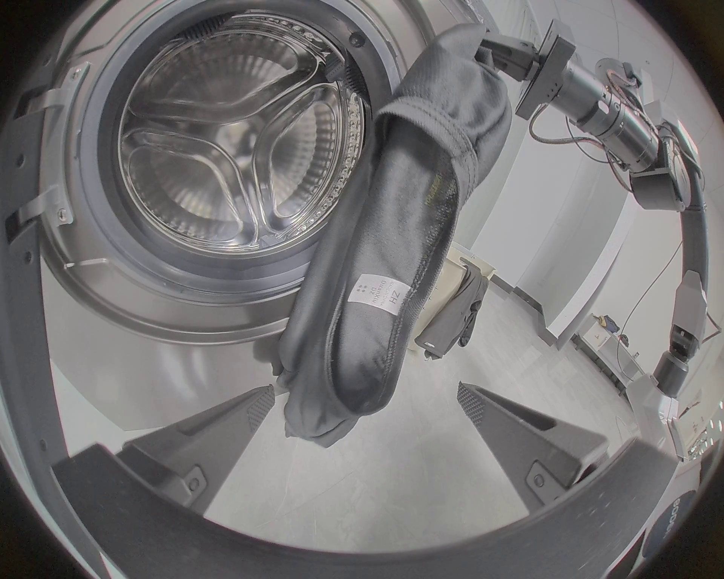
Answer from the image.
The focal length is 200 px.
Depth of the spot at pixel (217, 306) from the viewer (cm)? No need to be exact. approx. 18 cm
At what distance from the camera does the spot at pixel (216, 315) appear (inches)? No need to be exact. approx. 7 in
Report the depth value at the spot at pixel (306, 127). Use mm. approx. 360 mm
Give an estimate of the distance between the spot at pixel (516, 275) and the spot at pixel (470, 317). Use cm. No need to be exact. approx. 191 cm
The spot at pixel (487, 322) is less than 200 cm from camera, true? yes
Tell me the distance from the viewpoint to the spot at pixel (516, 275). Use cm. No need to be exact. approx. 189 cm
